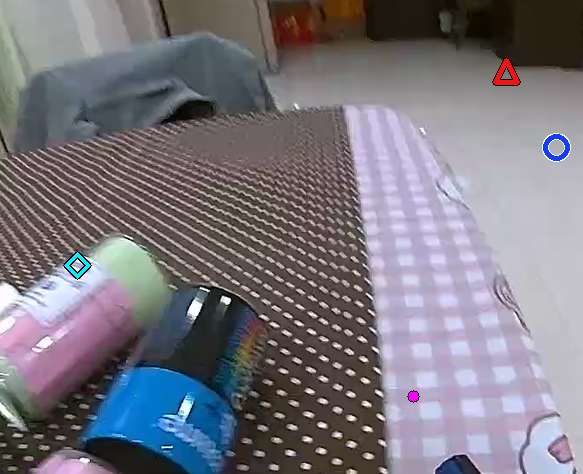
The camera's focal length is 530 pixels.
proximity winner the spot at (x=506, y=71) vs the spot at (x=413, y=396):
the spot at (x=413, y=396)
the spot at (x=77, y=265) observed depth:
0.3 meters
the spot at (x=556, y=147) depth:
2.3 meters
